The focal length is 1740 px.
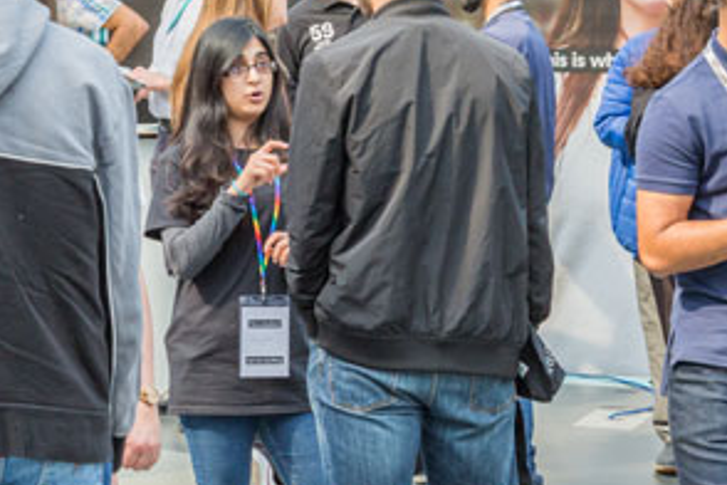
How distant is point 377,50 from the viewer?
328 centimetres

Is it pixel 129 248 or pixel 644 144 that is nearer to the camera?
pixel 129 248

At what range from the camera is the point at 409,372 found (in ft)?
10.7

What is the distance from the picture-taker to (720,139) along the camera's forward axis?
3421 millimetres

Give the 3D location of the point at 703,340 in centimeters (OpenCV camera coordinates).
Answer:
(65, 19, 344)

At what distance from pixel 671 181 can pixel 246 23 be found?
3.64ft

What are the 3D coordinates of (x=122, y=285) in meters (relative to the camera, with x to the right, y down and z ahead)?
(-0.36, 0.06, 2.56)

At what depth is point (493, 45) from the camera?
132 inches

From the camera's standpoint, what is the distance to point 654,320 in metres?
6.55

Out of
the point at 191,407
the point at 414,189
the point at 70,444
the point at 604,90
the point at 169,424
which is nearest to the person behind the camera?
the point at 70,444

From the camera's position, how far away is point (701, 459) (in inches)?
135

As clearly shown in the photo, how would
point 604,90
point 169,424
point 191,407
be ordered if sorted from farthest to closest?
point 169,424 > point 604,90 > point 191,407

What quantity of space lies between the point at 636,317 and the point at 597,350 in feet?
0.76

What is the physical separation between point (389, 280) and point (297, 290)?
251 millimetres

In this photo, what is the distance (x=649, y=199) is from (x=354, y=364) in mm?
662

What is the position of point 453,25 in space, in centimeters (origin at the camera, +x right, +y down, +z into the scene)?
(17, -41, 331)

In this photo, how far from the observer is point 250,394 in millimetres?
3860

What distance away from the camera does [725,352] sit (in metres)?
3.41

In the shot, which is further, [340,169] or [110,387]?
[340,169]

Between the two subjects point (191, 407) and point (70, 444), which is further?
point (191, 407)

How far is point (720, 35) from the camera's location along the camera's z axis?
3503mm

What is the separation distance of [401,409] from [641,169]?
68cm

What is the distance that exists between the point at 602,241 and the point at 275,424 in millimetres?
4184
